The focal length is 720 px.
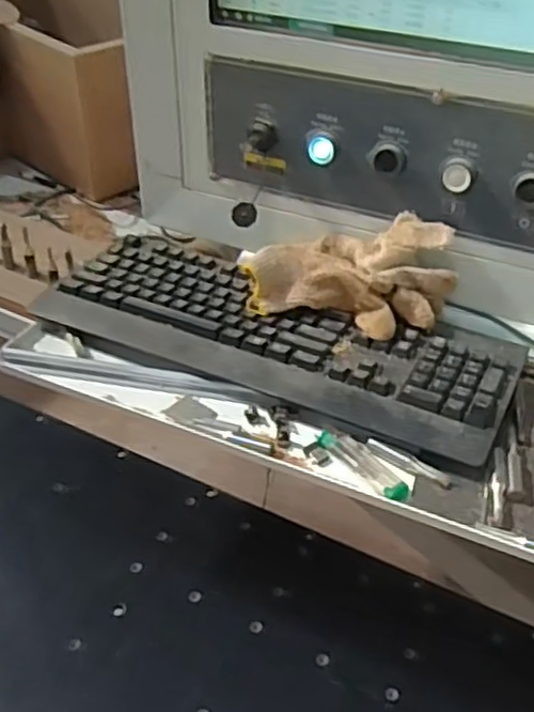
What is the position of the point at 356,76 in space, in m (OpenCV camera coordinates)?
(0.079, -0.245, 0.639)

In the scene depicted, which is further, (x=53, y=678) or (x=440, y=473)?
(x=53, y=678)

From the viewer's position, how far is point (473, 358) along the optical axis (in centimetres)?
63.4

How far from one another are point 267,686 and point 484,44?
585 millimetres

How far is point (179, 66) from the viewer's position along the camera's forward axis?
27.41 inches

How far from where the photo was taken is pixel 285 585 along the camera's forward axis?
742mm

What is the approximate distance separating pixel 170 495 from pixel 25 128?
60.3 centimetres

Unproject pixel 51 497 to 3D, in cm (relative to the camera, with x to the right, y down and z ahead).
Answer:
(-24.6, 16.2, 84.0)

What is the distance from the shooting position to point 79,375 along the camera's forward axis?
677 mm

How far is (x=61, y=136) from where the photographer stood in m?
1.041

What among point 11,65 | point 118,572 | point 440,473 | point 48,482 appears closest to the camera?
point 440,473

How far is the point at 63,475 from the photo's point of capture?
2.828ft

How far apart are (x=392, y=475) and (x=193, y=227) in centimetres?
38.3

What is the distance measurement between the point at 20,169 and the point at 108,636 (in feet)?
2.367

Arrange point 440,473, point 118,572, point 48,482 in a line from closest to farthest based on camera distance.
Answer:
1. point 440,473
2. point 118,572
3. point 48,482

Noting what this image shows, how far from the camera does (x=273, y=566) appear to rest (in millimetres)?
759

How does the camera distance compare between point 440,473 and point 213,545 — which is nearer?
point 440,473

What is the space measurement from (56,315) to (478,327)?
0.409 metres

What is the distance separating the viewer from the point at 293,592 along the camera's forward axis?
735 millimetres

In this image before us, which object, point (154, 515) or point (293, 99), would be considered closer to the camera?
point (293, 99)

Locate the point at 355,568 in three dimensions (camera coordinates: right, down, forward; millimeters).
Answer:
(94, 225, 757)

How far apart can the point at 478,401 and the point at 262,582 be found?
30.9 cm

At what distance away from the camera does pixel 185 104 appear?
72.1cm
